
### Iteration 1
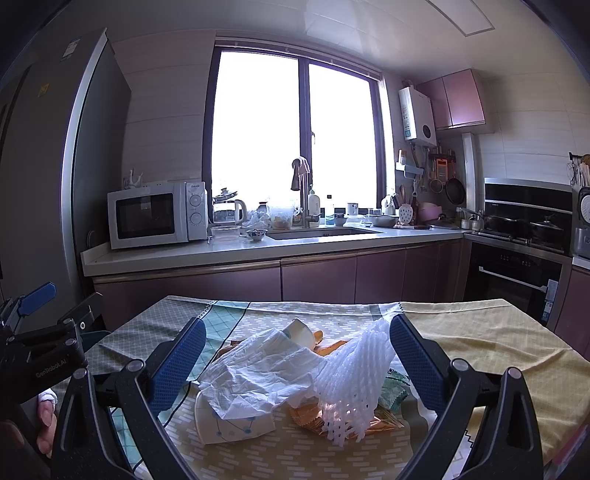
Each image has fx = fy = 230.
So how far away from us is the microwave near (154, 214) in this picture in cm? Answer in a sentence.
Along the camera's viewing axis, the microwave near (154, 214) is 78.3 centimeters out.

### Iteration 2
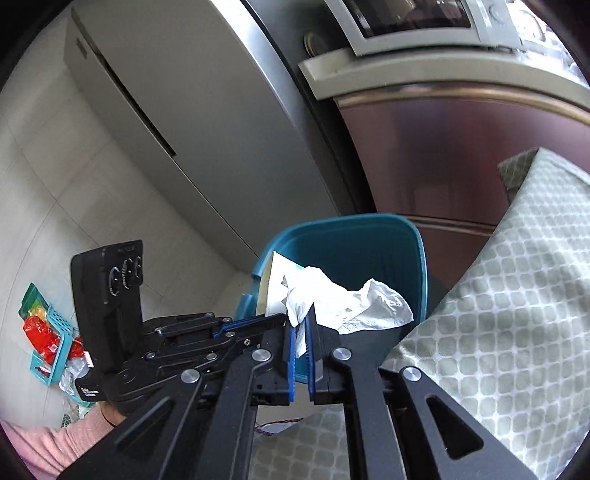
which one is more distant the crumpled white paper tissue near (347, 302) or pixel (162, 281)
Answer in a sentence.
From the camera's viewpoint, the farther of the crumpled white paper tissue near (347, 302) and pixel (162, 281) is pixel (162, 281).
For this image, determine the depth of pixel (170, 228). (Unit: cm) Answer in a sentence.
Relative to the camera, pixel (170, 228) sits at a depth of 107.1 centimeters.
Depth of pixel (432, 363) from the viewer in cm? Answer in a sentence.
The depth at pixel (432, 363) is 9.3 centimeters.
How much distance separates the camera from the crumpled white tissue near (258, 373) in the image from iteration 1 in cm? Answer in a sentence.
Looking through the camera, the crumpled white tissue near (258, 373) in the image from iteration 1 is about 21.3 centimeters away.
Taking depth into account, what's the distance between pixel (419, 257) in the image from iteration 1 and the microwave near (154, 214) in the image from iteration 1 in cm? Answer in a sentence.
In the real scene, pixel (419, 257) in the image from iteration 1 and the microwave near (154, 214) in the image from iteration 1 are separated by 134.2 centimeters, point to point.

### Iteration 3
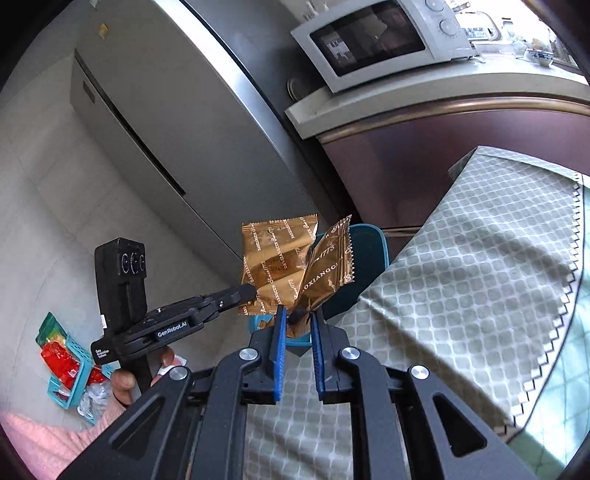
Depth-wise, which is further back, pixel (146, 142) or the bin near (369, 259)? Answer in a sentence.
Depth comparison of pixel (146, 142) and the bin near (369, 259): the farther is pixel (146, 142).
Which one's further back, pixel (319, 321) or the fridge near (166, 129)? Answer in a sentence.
When pixel (319, 321) and the fridge near (166, 129) are compared by camera distance, the farther is the fridge near (166, 129).
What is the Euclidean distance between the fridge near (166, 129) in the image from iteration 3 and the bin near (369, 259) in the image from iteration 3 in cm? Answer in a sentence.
The real-world distance between the fridge near (166, 129) in the image from iteration 3 and the bin near (369, 259) in the image from iteration 3 is approximately 65.4 centimeters.
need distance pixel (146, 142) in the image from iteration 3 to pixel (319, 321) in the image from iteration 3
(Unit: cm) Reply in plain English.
Straight-line distance, pixel (146, 142) in the image from iteration 3 to pixel (319, 321) in the image from iteration 3: 84.7 centimeters.
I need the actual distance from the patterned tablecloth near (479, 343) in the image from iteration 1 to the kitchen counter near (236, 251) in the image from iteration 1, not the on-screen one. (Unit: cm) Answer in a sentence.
distance from the patterned tablecloth near (479, 343) in the image from iteration 1 to the kitchen counter near (236, 251) in the image from iteration 1 is roughly 72.9 centimeters
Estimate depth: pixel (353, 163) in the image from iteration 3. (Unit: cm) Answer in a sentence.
The camera sees pixel (353, 163) in the image from iteration 3 at a depth of 50.3 centimeters.
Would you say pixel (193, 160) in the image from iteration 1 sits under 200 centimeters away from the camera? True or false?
True
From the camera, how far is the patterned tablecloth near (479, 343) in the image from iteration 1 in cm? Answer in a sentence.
The depth of the patterned tablecloth near (479, 343) in the image from iteration 1 is 28.9 centimeters.
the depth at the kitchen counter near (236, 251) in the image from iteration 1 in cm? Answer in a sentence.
The picture puts the kitchen counter near (236, 251) in the image from iteration 1 at a depth of 75.0 centimeters.
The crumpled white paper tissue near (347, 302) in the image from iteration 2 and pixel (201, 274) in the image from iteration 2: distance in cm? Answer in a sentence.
The estimated distance from pixel (201, 274) in the image from iteration 2 to the crumpled white paper tissue near (347, 302) in the image from iteration 2 is 124.8 centimeters.
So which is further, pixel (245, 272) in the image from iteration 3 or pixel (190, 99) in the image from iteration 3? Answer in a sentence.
Of the two, pixel (245, 272) in the image from iteration 3 and pixel (190, 99) in the image from iteration 3, the farther is pixel (190, 99) in the image from iteration 3.
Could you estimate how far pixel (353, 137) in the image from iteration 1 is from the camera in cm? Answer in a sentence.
The picture puts pixel (353, 137) in the image from iteration 1 at a depth of 163.6 centimeters.
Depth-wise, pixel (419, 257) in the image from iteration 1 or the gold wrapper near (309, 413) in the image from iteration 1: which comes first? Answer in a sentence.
Of the two, pixel (419, 257) in the image from iteration 1 and the gold wrapper near (309, 413) in the image from iteration 1, the one nearest the camera is the gold wrapper near (309, 413) in the image from iteration 1.
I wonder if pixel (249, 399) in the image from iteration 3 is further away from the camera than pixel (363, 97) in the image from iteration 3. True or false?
False
